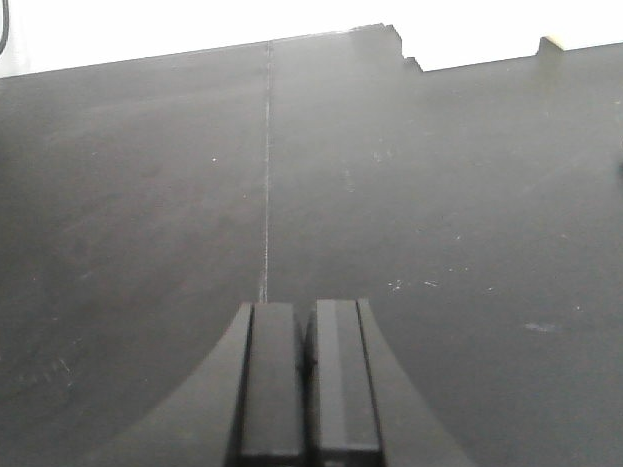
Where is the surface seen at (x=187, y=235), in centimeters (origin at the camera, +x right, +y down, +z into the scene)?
(-9.3, 0.1, 37.0)

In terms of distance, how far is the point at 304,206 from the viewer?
1.253 ft

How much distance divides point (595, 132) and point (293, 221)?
26.4 cm

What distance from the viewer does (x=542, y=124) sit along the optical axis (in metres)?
0.433

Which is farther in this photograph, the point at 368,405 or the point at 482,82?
the point at 482,82

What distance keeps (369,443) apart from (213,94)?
56.3 cm

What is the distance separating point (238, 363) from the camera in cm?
8.9

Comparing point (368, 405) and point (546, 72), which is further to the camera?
point (546, 72)

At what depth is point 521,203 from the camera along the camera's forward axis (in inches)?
13.83

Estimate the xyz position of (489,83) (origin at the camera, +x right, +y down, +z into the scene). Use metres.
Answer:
(0.186, -0.157, 0.513)

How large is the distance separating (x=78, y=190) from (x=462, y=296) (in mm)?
341

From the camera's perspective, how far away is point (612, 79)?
48.6cm

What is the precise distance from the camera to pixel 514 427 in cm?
22.9

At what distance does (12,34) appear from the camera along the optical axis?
700mm

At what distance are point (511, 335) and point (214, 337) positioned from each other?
164 mm

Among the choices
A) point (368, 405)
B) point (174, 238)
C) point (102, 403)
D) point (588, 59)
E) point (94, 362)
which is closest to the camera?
point (368, 405)

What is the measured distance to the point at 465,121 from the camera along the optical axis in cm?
45.6

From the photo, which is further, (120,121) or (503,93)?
(120,121)

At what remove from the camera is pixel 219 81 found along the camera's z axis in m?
0.617

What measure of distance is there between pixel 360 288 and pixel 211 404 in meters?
0.233

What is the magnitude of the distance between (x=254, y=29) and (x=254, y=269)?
0.515m

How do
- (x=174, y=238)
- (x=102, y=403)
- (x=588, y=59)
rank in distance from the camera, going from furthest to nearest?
(x=588, y=59), (x=174, y=238), (x=102, y=403)

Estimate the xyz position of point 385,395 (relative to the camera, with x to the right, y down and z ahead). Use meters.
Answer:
(0.012, 0.026, 0.082)
